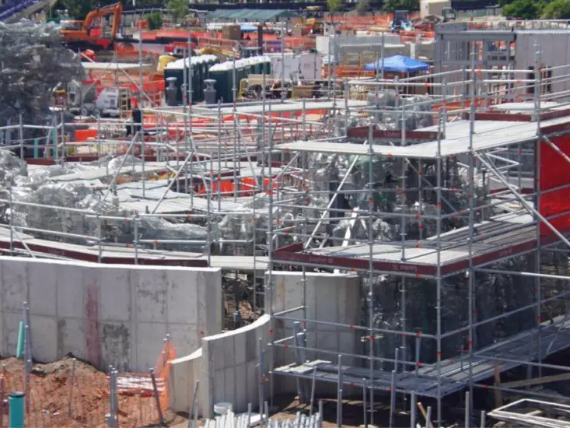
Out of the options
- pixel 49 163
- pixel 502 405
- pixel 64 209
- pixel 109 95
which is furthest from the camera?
pixel 109 95

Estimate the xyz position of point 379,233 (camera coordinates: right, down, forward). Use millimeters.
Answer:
(1446, 305, 22790)

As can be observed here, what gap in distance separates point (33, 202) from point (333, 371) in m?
7.55

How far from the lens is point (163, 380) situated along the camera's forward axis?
75.3ft

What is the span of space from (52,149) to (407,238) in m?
19.4

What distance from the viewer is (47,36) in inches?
1894

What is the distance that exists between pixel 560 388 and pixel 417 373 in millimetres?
2501

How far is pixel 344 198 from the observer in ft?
77.0

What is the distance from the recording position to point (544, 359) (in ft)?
74.6

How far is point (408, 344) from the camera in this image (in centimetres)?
2206

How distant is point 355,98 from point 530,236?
2226 cm

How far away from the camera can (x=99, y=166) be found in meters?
31.8

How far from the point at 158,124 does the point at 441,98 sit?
33.7 ft

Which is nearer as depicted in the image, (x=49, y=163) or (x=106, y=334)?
(x=106, y=334)

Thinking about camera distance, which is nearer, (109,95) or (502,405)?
(502,405)

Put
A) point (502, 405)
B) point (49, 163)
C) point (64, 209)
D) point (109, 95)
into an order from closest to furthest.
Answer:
point (502, 405) < point (64, 209) < point (49, 163) < point (109, 95)

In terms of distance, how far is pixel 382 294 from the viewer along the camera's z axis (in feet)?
72.4

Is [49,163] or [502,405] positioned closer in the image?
[502,405]

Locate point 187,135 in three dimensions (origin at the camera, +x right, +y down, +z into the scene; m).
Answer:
(-1.91, -1.52, 28.88)

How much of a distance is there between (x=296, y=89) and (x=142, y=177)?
21977 mm

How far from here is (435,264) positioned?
20685mm

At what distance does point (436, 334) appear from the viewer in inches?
849

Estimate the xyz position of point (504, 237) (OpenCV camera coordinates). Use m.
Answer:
(3.34, 0.36, 22.63)
